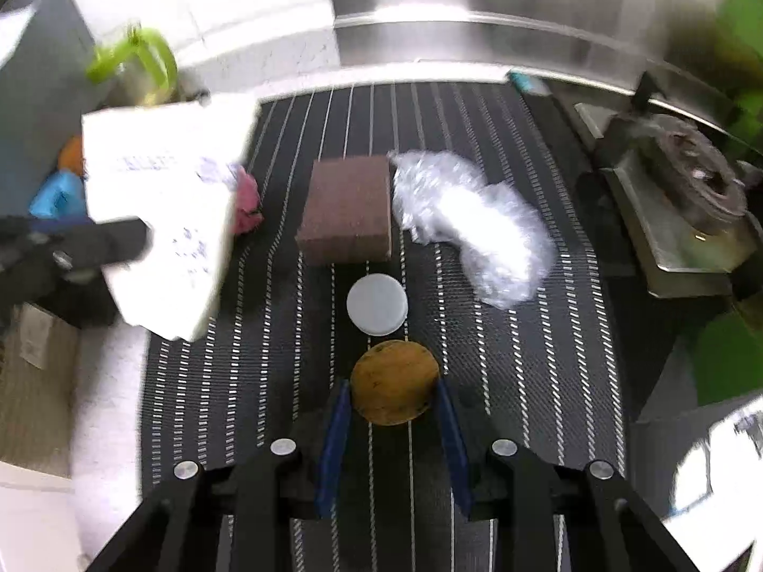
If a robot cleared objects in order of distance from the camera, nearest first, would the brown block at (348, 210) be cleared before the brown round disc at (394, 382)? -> no
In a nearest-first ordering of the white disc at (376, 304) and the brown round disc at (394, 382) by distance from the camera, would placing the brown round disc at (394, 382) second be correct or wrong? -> wrong
